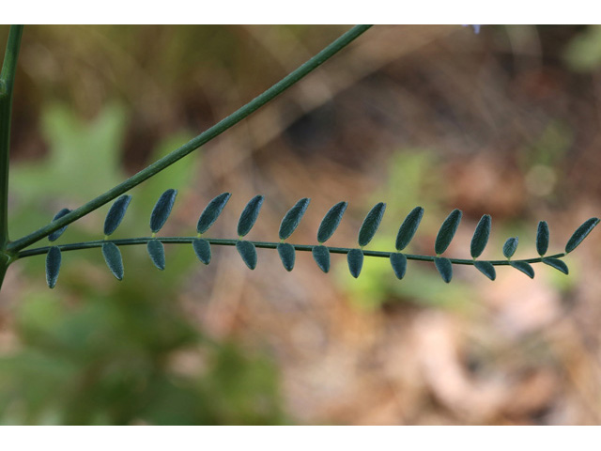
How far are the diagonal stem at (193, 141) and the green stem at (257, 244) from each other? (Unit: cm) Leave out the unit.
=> 2.2
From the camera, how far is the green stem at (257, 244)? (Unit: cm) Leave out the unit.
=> 19.4
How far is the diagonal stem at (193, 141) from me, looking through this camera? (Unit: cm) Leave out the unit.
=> 18.8
